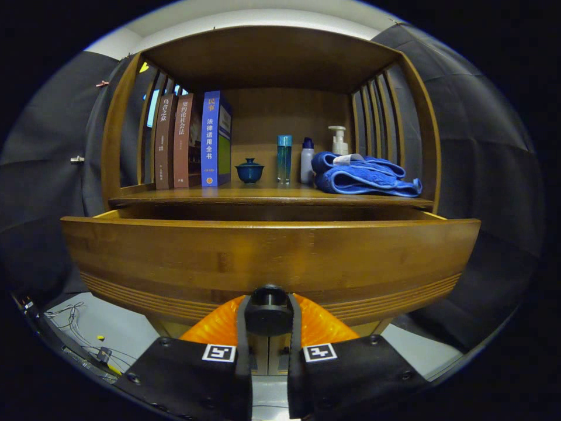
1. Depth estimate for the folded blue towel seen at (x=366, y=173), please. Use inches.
10.7
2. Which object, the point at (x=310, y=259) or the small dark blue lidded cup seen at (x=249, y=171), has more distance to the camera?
small dark blue lidded cup seen at (x=249, y=171)
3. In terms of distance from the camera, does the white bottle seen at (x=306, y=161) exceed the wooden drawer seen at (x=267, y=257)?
Yes
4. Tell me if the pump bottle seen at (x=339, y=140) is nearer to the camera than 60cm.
Yes
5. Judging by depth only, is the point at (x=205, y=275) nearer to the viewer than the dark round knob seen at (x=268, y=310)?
No
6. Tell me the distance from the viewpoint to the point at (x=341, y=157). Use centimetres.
28.9
